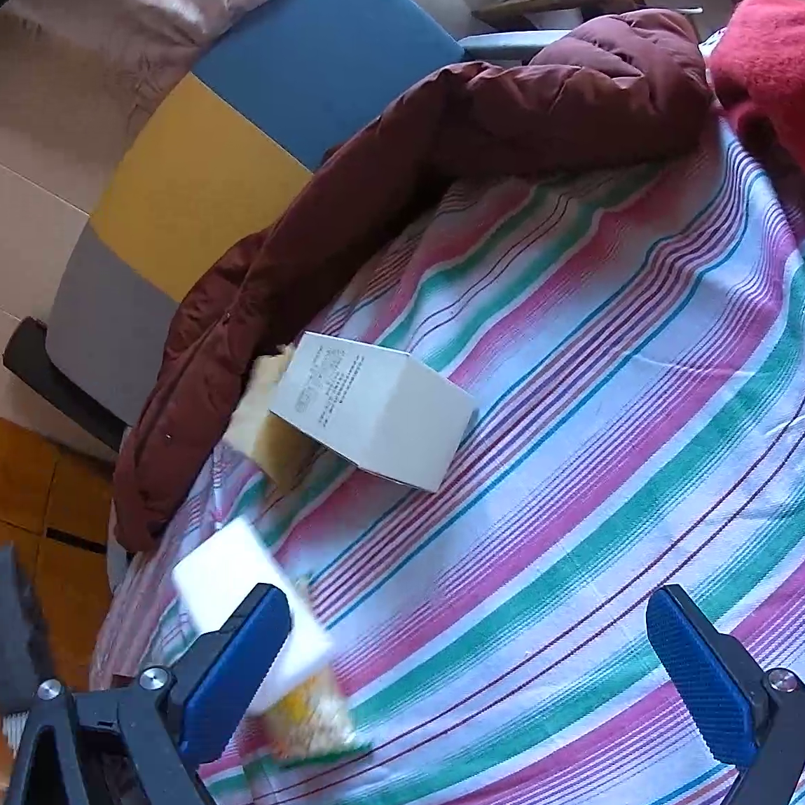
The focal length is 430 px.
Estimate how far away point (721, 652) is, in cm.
7.4
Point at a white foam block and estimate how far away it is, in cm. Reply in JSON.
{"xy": [214, 580], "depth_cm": 17.0}
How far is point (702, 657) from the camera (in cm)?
7.7
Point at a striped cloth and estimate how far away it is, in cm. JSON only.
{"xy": [661, 355], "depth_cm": 16.7}
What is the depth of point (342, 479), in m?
0.247
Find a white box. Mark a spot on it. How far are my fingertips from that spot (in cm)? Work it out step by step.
Where the fingertips would meet: at (470, 578), depth: about 12.9 cm
White box: at (373, 403), depth: about 17.3 cm
Forward = object depth - fingertip depth = 17.3 - 12.9 = 4.4 cm
Right of the fingertips: about -4.0 cm
Down from the fingertips: about -6.0 cm
Distance = sqrt(forward^2 + right^2 + down^2) = sqrt(4.4^2 + (-4.0)^2 + (-6.0)^2) = 8.4 cm
